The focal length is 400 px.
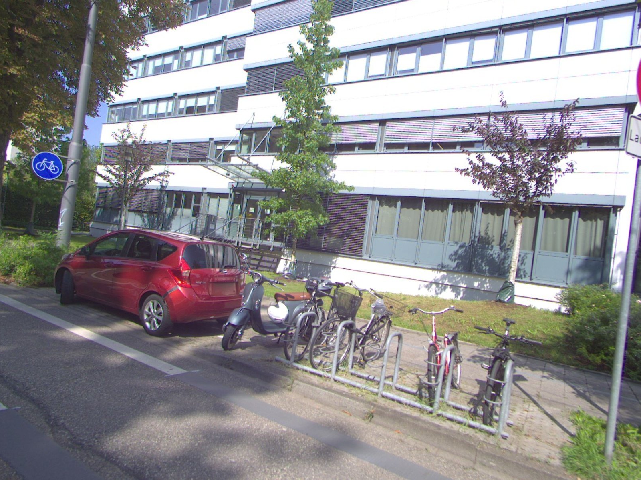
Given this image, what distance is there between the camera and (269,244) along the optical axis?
63.4 feet

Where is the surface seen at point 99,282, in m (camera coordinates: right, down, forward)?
(-3.68, 0.69, 6.56)

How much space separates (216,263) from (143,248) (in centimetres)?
142

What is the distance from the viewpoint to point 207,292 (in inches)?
235

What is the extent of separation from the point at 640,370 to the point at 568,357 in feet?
3.51

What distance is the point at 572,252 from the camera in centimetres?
1279

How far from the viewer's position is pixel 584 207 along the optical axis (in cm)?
1282

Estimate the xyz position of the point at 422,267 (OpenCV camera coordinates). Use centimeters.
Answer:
(393, 104, 1519)

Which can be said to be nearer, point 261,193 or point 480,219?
point 480,219

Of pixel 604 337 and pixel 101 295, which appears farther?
pixel 604 337

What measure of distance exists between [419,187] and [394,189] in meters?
1.05

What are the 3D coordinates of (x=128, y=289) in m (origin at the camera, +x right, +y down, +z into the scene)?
(-3.00, 0.74, 6.15)

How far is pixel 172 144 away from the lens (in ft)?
87.1

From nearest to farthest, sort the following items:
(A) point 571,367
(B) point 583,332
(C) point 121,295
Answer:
(C) point 121,295 → (A) point 571,367 → (B) point 583,332

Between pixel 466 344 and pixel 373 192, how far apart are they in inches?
365

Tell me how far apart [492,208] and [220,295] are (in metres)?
11.5

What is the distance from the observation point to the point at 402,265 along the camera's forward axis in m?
15.6

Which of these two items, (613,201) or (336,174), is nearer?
(613,201)

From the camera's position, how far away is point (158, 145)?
25.5 meters

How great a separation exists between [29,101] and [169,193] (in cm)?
1567

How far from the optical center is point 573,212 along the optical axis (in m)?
13.1

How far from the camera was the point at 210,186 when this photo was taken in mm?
24185

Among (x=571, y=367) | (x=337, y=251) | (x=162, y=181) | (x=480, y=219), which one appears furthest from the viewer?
(x=162, y=181)
